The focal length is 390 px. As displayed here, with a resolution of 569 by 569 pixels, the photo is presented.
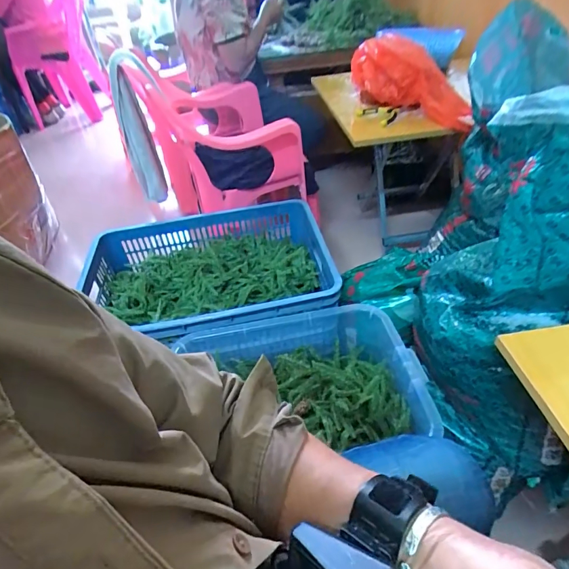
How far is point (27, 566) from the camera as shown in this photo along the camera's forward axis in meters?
0.134

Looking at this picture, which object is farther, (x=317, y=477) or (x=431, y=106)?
(x=431, y=106)

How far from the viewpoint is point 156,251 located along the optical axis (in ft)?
3.736

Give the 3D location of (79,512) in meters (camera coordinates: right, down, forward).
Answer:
(-0.075, 0.083, 0.141)

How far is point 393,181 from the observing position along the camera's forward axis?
1405 millimetres

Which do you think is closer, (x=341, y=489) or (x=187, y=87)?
(x=341, y=489)

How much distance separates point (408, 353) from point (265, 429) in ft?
1.660

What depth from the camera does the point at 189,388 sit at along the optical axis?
0.922 ft

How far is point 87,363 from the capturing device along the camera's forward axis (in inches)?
7.10

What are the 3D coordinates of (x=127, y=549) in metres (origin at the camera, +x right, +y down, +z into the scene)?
(-0.061, 0.103, 0.151)

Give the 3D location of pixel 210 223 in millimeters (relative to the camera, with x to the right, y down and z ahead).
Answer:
(-213, -174, 1110)

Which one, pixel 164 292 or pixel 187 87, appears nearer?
pixel 164 292

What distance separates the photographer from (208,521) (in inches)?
8.73

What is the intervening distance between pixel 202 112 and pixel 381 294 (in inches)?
41.35

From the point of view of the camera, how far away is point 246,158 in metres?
1.152

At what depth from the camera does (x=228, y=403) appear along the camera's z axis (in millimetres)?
322

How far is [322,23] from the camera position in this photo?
1.240m

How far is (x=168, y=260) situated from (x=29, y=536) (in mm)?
1013

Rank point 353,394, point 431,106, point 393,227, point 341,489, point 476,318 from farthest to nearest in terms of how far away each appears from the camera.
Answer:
1. point 393,227
2. point 431,106
3. point 353,394
4. point 476,318
5. point 341,489

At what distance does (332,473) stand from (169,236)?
1.013 metres

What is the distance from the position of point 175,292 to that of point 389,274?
1.892 ft

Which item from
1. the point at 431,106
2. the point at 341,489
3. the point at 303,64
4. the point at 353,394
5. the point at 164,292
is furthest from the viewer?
the point at 303,64

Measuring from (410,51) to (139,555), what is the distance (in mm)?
989
